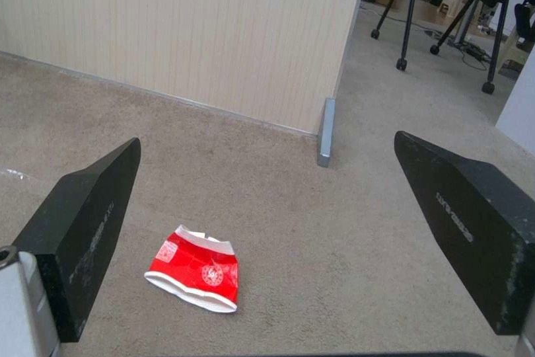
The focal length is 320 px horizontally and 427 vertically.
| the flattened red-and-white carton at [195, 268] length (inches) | 6 |
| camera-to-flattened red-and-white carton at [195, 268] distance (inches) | 23 |
